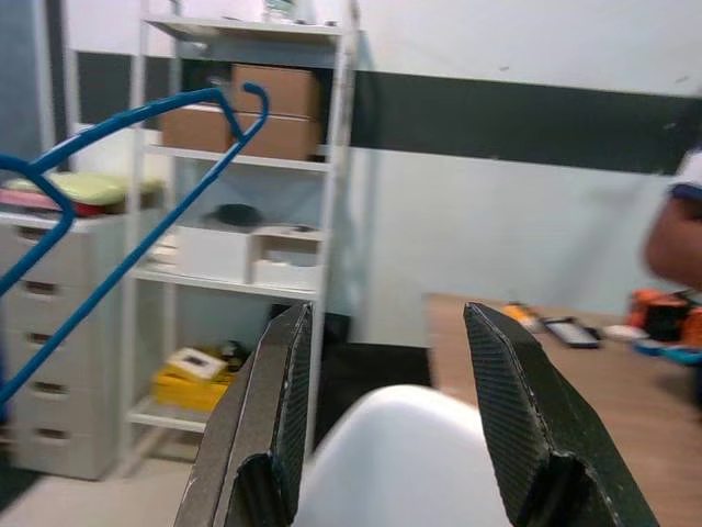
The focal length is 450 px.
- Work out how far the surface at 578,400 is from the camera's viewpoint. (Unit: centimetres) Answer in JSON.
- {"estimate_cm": 7.5}
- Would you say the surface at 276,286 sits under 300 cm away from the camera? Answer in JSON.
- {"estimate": true}
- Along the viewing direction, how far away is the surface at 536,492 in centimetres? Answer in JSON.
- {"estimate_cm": 7.1}
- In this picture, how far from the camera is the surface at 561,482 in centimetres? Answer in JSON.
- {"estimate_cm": 6.8}
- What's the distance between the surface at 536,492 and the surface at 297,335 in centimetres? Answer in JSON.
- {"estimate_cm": 5.1}
